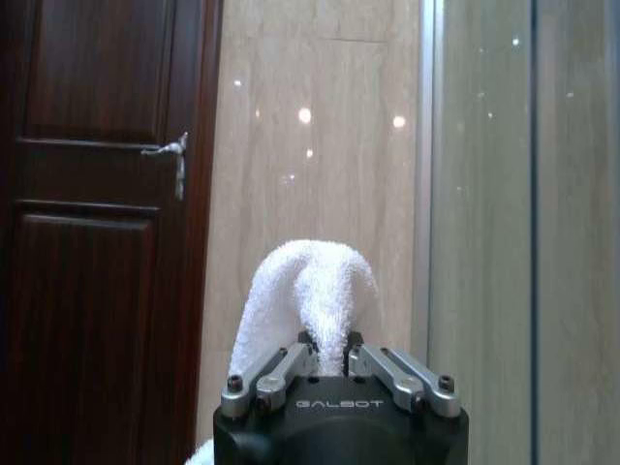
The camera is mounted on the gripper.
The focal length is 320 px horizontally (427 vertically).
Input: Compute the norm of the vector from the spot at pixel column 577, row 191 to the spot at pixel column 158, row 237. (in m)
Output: 0.893 m
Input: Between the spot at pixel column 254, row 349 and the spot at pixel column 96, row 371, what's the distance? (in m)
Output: 0.876 m
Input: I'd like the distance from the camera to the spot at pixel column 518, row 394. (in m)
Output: 0.370 m
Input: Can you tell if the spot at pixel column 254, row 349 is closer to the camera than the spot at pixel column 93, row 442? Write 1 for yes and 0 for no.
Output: 1
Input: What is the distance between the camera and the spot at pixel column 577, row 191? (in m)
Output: 0.323 m
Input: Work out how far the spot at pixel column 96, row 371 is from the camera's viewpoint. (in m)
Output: 0.851 m
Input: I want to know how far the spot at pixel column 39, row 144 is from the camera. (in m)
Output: 0.895 m
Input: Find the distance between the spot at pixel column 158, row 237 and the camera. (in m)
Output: 0.864 m
